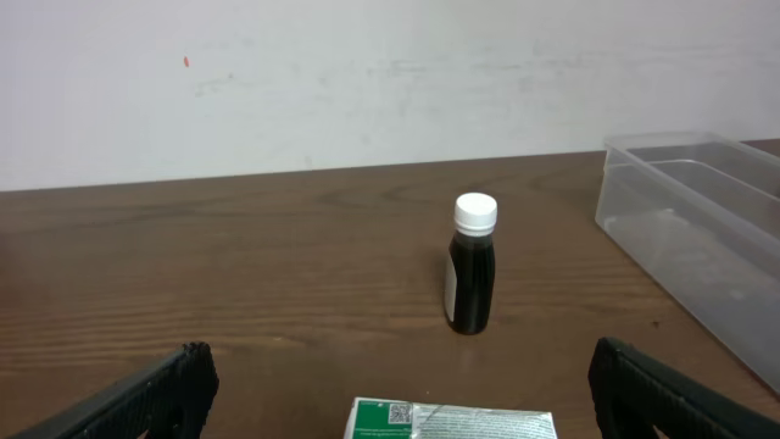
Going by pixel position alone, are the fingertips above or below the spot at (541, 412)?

In the photo, the fingertips are above the spot at (541, 412).

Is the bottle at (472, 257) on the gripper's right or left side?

Should be right.

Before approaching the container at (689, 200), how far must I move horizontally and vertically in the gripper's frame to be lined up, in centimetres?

Aligning the claw with the container at (689, 200) in the tool frame takes 24 cm to the right and 5 cm down.

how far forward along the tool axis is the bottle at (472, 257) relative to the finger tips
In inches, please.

Something like 7 in.

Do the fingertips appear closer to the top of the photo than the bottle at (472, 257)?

No.

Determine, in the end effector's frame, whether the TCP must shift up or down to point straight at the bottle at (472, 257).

For pointing at the bottle at (472, 257), the required vertical shift in the gripper's frame is down.

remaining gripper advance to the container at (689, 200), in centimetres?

22 cm along the approach axis.

